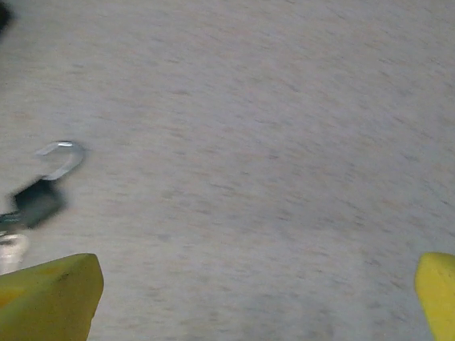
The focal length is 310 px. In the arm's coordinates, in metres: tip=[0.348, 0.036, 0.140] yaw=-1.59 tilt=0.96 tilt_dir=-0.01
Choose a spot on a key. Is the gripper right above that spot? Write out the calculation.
Key: pixel (12, 246)
Going straight down, the gripper lands at: (258, 300)
Offset right in the picture ≈ -0.176 m
Offset up in the picture ≈ 0.036 m
Picture right, in the arm's axes = (cos(yaw), sin(yaw)) = (cos(-1.59), sin(-1.59)) = (-0.019, -1.000)
Picture up, in the arm's axes = (-sin(yaw), cos(yaw)) = (1.000, -0.019)
Move = offset right × picture right + offset up × picture up = -0.176 × (-0.019, -1.000) + 0.036 × (1.000, -0.019) = (0.039, 0.175) m
Target = tip + move = (0.348, 0.036) + (0.039, 0.175) = (0.387, 0.211) m
Distance to move = √(0.039² + 0.175²) = 0.179 m
Lined up (within 0.02 m)? 0.179 ≥ 0.02, so no
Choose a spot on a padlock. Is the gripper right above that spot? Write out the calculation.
Padlock: pixel (40, 200)
Going straight down, the gripper lands at: (258, 300)
Offset right in the picture ≈ -0.161 m
Offset up in the picture ≈ 0.068 m
Picture right, in the arm's axes = (cos(yaw), sin(yaw)) = (cos(-1.59), sin(-1.59)) = (-0.019, -1.000)
Picture up, in the arm's axes = (-sin(yaw), cos(yaw)) = (1.000, -0.019)
Move = offset right × picture right + offset up × picture up = -0.161 × (-0.019, -1.000) + 0.068 × (1.000, -0.019) = (0.071, 0.160) m
Target = tip + move = (0.348, 0.036) + (0.071, 0.160) = (0.419, 0.196) m
Distance to move = √(0.071² + 0.160²) = 0.175 m
Lined up (within 0.02 m)? 0.175 ≥ 0.02, so no
